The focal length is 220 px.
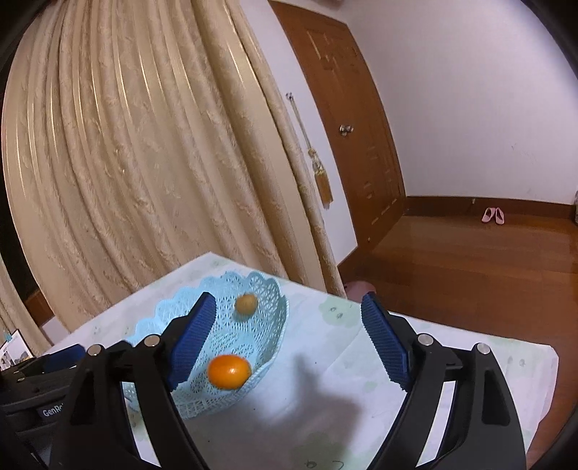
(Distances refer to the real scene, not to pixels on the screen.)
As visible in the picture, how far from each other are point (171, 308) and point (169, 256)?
445 millimetres

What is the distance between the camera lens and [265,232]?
89.4 cm

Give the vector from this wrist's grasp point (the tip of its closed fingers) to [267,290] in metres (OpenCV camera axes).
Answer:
(-0.024, 0.024, 0.120)

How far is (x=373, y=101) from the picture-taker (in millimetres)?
1628

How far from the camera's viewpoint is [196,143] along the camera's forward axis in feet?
2.311

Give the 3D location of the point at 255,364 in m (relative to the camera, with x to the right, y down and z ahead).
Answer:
(-0.033, 0.131, 0.200)

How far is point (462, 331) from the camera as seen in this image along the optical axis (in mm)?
145

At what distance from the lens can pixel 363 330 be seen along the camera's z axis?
19.7 cm

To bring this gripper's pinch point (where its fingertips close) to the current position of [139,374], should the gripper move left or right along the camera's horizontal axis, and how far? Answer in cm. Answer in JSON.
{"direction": "left", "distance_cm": 5.0}

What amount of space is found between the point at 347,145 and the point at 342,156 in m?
0.113

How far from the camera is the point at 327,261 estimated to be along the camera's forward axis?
106.0cm

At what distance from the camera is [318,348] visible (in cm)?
19.7

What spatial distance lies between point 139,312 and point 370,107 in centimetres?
204.4

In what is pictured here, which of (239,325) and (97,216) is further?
(97,216)

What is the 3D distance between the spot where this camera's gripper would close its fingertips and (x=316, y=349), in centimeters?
10.3

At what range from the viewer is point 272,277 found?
0.240 meters

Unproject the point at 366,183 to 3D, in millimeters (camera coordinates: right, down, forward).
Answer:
(598, -402, 1565)

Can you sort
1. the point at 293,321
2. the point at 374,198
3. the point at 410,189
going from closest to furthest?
the point at 293,321, the point at 374,198, the point at 410,189

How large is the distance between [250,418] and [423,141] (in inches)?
88.07

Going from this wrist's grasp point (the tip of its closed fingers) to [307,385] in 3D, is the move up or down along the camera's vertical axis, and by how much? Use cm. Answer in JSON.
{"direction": "down", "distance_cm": 9.1}

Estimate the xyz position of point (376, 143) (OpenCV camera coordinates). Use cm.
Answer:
(74.7, -78.8, 164.2)

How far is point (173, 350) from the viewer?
0.068 metres

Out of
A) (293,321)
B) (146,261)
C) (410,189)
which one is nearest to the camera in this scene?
(293,321)

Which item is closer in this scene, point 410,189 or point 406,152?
point 406,152

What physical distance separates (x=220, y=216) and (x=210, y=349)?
0.613 metres

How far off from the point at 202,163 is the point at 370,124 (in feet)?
4.844

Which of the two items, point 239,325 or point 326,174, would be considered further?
point 326,174
